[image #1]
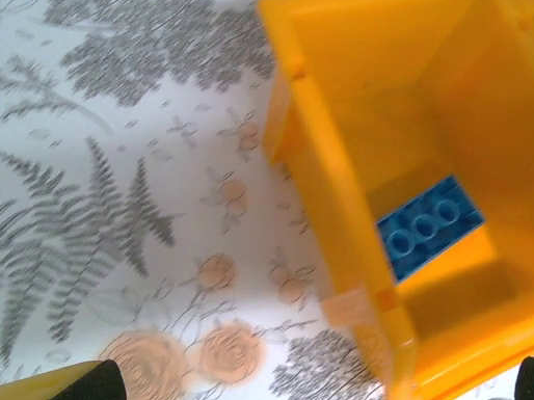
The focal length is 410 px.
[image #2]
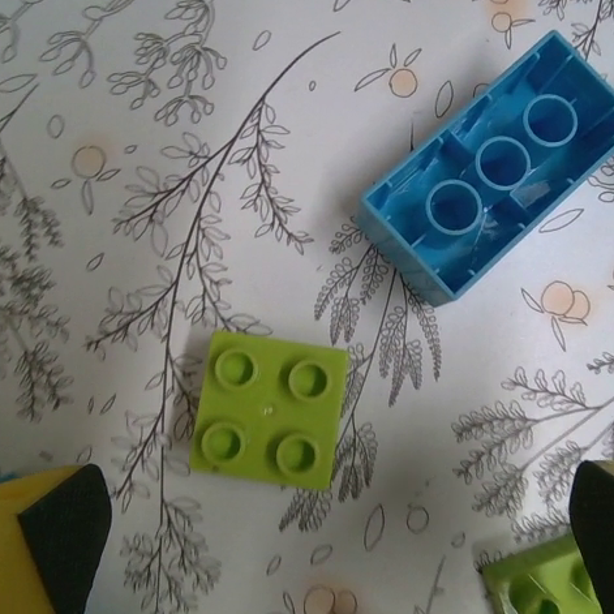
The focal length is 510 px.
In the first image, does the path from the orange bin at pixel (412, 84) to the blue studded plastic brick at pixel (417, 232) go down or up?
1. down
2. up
1.
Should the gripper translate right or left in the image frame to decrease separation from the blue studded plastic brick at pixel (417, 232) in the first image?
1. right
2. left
1.
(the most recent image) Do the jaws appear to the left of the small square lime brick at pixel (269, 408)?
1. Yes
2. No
2.
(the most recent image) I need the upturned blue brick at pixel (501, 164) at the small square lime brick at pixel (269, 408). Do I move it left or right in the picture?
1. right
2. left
2.
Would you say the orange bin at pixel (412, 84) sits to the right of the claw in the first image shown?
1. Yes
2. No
1.
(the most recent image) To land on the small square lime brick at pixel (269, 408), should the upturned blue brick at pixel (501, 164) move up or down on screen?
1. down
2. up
1.
